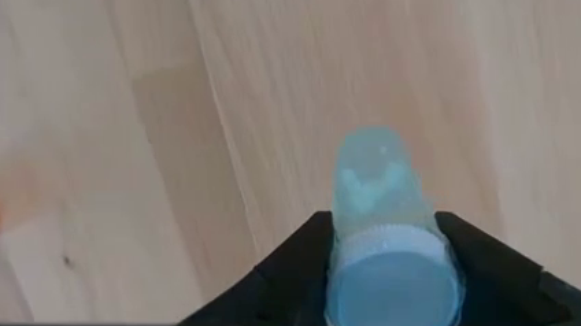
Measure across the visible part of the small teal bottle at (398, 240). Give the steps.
Physical size ≈ 2.1 cm
Edge pixels: (336, 237), (447, 243)
Size in pixels = √((447 − 336)² + (243 − 237)²) = 111 px
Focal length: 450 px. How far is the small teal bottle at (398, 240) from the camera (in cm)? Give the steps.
Depth = focal length × physical size / size in pixels = 450 × 2.1 / 111 = 8.5 cm
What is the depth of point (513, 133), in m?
0.19
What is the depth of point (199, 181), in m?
0.24
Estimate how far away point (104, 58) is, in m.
0.22
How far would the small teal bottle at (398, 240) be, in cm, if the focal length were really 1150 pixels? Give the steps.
Depth = focal length × physical size / size in pixels = 1150 × 2.1 / 111 = 21.8 cm
